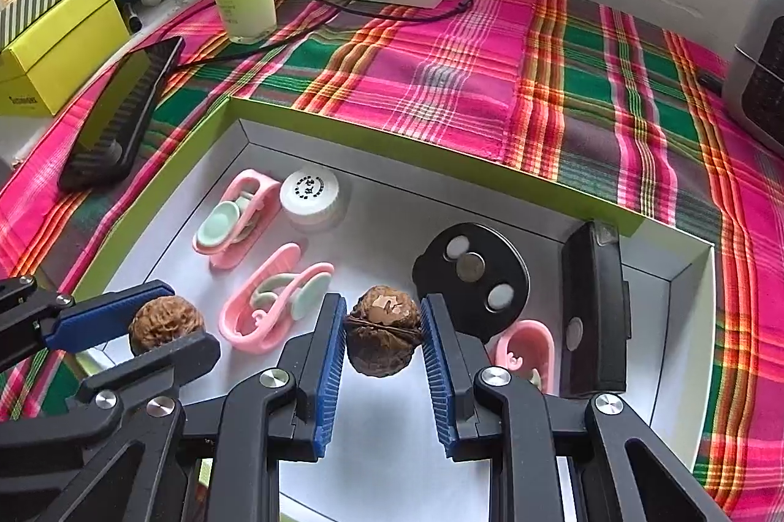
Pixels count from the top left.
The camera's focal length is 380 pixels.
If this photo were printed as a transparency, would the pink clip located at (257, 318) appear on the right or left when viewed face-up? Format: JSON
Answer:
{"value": "left"}
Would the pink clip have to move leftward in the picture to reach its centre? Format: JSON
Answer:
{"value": "no"}
